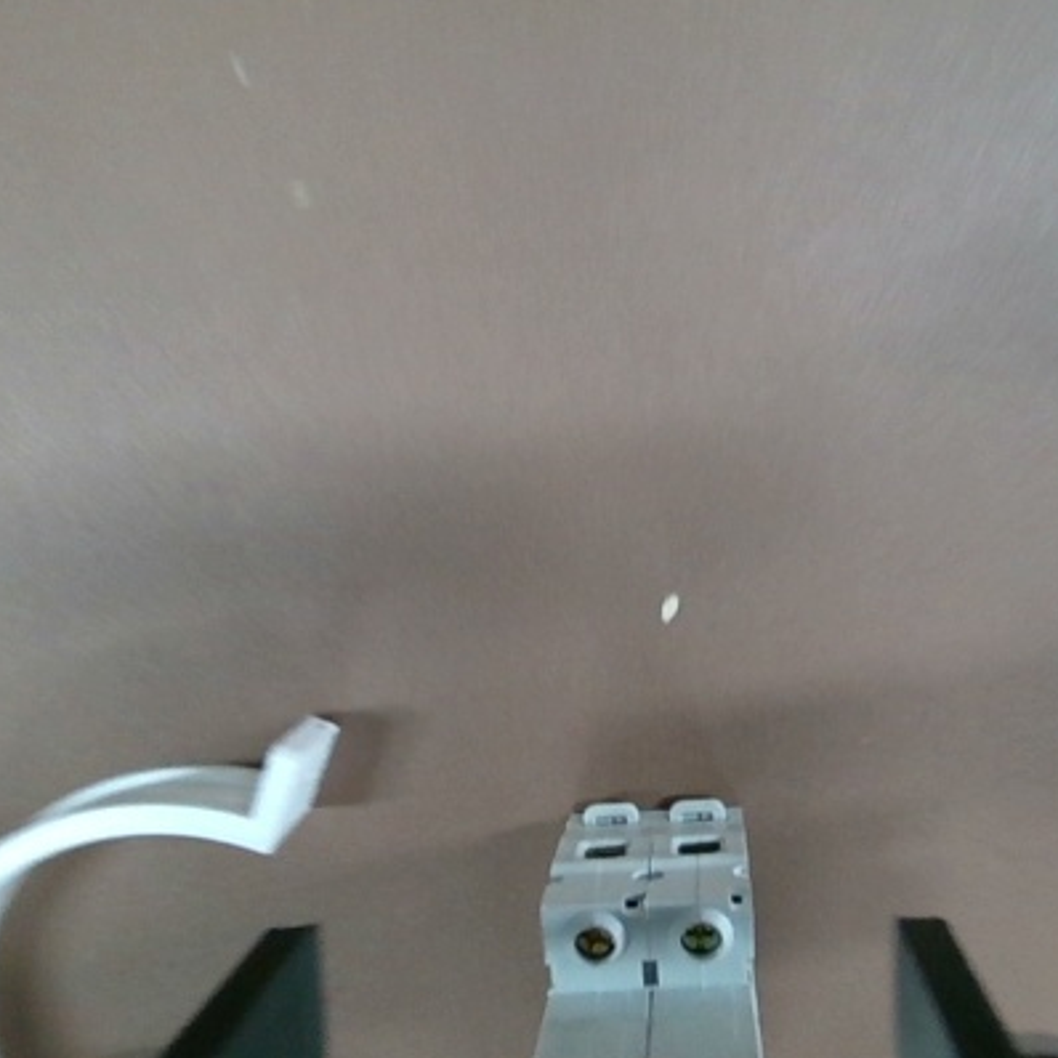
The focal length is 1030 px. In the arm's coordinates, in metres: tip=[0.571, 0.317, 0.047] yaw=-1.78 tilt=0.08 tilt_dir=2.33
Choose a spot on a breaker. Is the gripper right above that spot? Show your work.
Breaker: at (647, 1030)
Going straight down, the gripper lands at: (611, 930)
Error right in the picture ≈ 0.007 m
Error up in the picture ≈ -0.012 m
Picture right, in the arm's axes = (cos(yaw), sin(yaw)) = (cos(-1.78), sin(-1.78)) = (-0.208, -0.978)
Picture up, in the arm's axes = (-sin(yaw), cos(yaw)) = (0.978, -0.208)
Move = error right * picture right + error up * picture up = 0.007 * (-0.208, -0.978) + (-0.012) * (0.978, -0.208) = (-0.013, -0.004) m
Target = tip + move = (0.571, 0.317) + (-0.013, -0.004) = (0.558, 0.313) m
Distance to move = sqrt((-0.013)^2 + (-0.004)^2) = 0.014 m
Lined up (within 0.02 m)? 0.014 < 0.02, so yes
